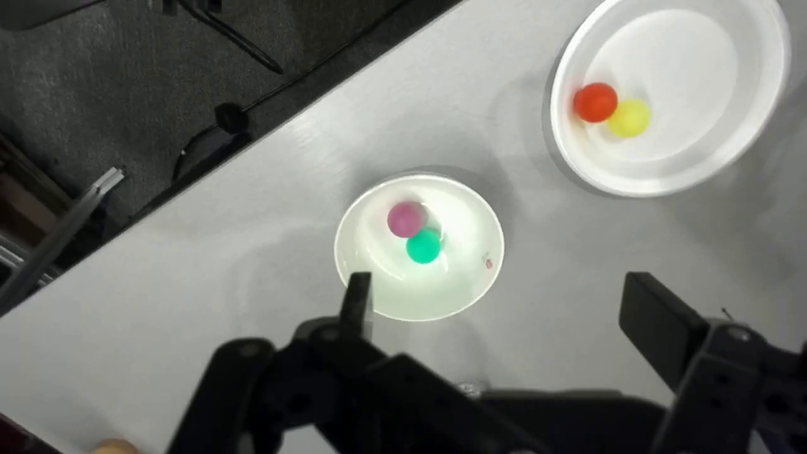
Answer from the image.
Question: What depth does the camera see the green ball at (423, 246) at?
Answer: 20.6 inches

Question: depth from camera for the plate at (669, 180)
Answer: 20.1 inches

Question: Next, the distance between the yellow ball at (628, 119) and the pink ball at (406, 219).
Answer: 9.8 inches

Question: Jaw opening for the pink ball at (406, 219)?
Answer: 1.7 inches

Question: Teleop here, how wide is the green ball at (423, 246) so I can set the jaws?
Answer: 1.6 inches

